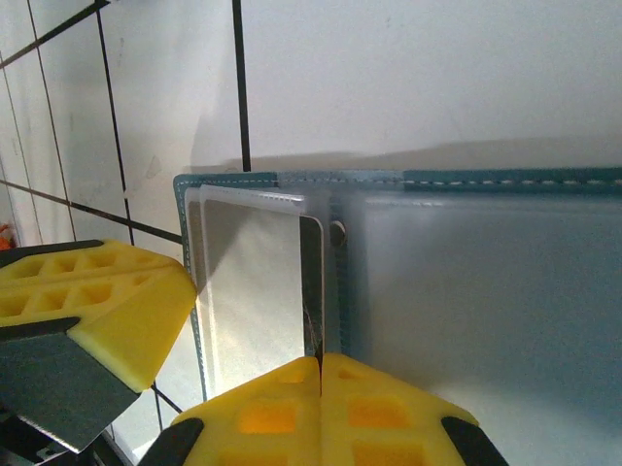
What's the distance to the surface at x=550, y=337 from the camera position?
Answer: about 0.070 meters
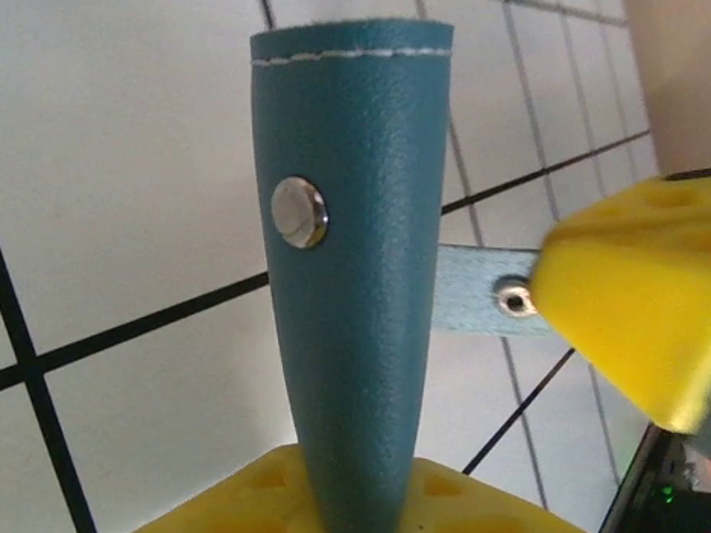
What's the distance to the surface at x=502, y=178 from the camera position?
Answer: about 0.301 meters
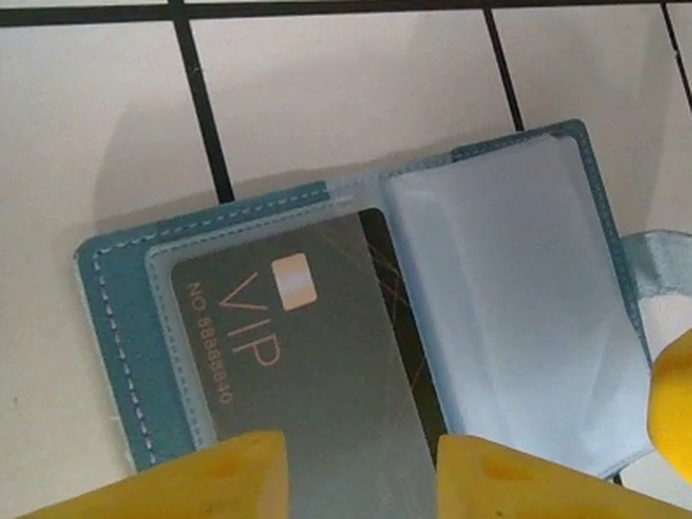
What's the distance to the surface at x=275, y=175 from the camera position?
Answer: about 0.160 meters
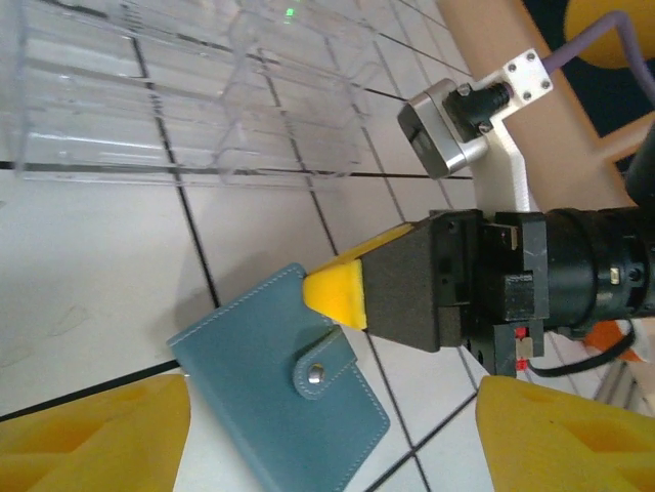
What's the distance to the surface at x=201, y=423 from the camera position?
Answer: about 0.177 meters
